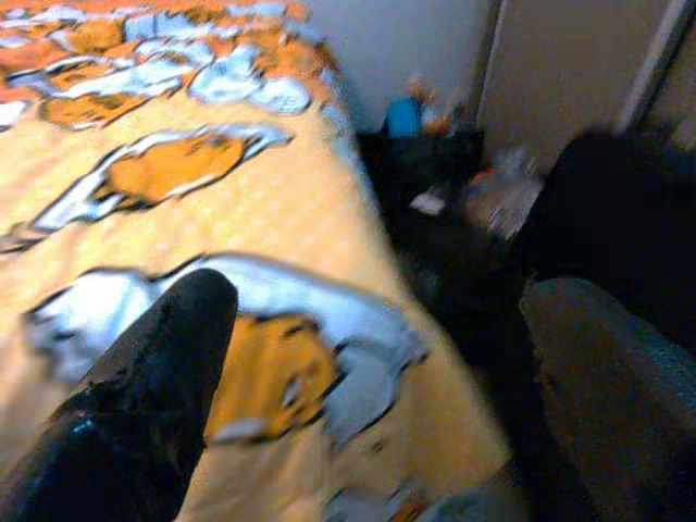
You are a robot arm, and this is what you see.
Question: which is nearer, the spot at (521,170) or the spot at (286,53)
Reply in plain English.
Answer: It looks like the spot at (286,53) is nearer.

Question: In terms of depth, which comes first from the camera: the spot at (151,79) or the spot at (27,49)? Reply in plain English.
Answer: The spot at (151,79) is closer to the camera.

Question: Depth estimate for the spot at (688,89), please. Reply in plain English.
Answer: About 79.4 centimetres from the camera.

Question: Is the spot at (176,395) nearer the camera than the spot at (23,39), or is it the reverse? Reply in plain English.
Answer: The spot at (176,395), by the look of it.

Question: Straight-line distance, the spot at (688,89) to the spot at (286,53)? Reply in plain English.
Answer: About 73.1 centimetres, straight-line.

Question: How far do you reckon the spot at (23,39) is from the spot at (521,170)? Reply in plain English.
Answer: Straight line: 109.3 centimetres.

